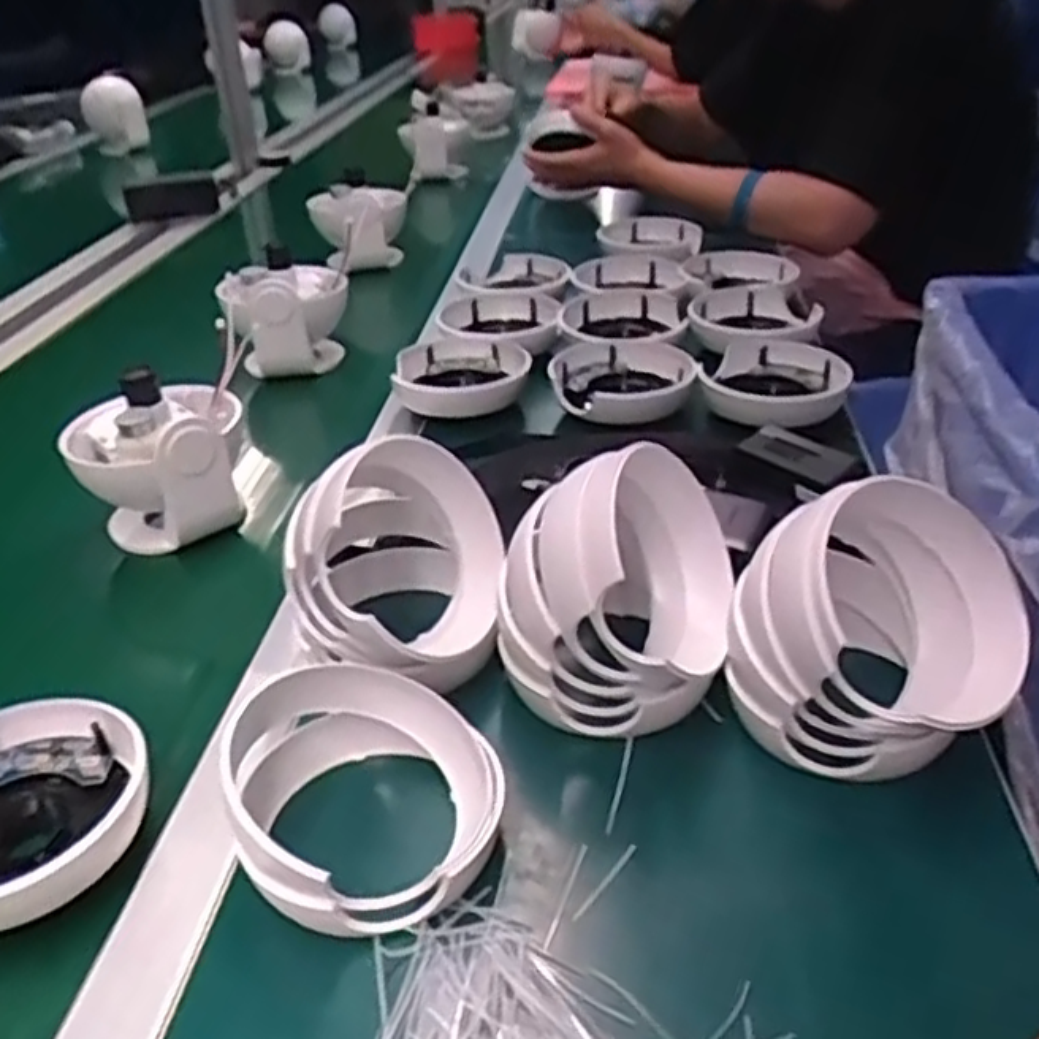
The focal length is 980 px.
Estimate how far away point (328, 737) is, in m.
0.397
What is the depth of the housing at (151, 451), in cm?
66.7
